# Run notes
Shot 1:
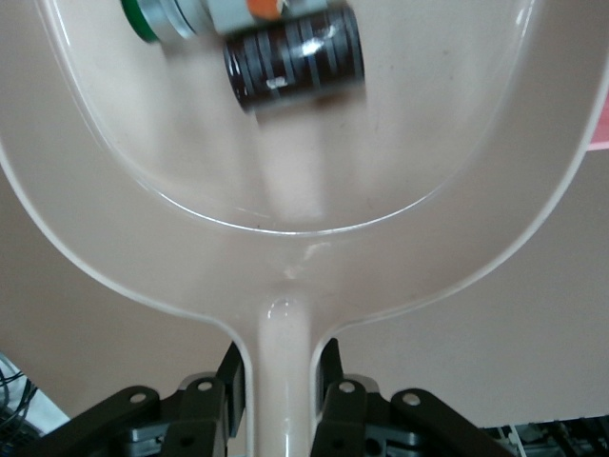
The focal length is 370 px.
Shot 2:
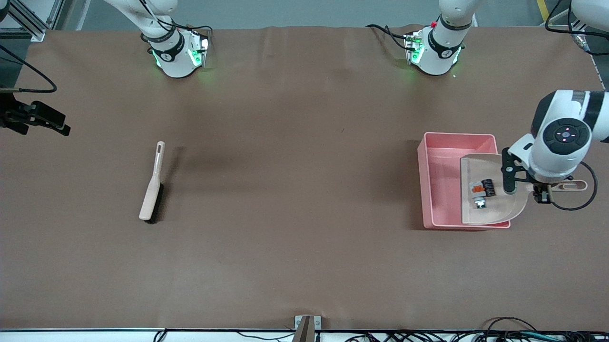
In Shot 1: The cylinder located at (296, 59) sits 154 millimeters from the camera.
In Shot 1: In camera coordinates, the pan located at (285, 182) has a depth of 176 millimeters.
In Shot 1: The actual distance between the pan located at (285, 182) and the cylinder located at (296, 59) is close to 54 millimeters.
